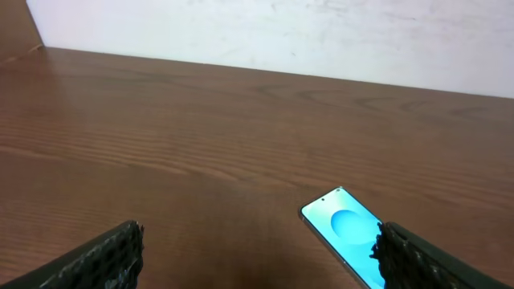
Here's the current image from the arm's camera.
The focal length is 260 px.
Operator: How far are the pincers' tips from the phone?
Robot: approx 20.4 cm
